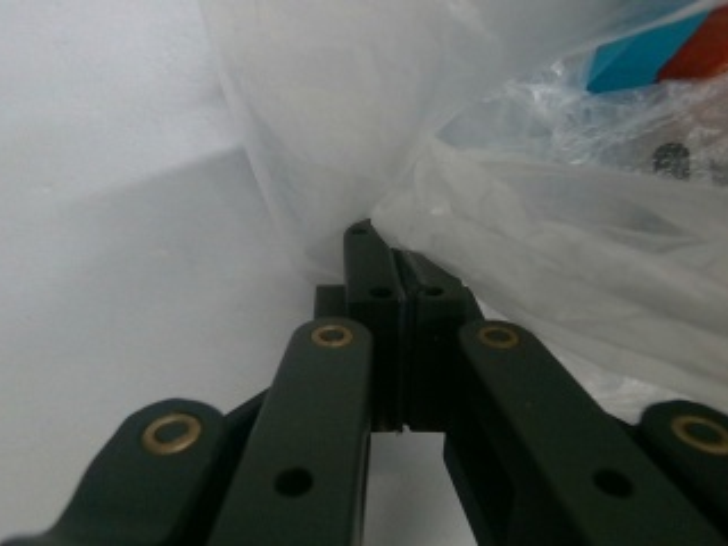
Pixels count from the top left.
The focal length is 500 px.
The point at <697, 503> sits 54 millimetres from the camera.
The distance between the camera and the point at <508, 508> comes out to 65 millimetres.
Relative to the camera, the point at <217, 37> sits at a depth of 125 millimetres.
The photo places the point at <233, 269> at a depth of 111 millimetres.
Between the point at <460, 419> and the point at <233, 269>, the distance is 60 millimetres.
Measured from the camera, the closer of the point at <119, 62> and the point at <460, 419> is the point at <460, 419>.
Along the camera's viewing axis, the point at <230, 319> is 107 millimetres out.
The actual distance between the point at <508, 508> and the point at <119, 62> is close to 128 millimetres.
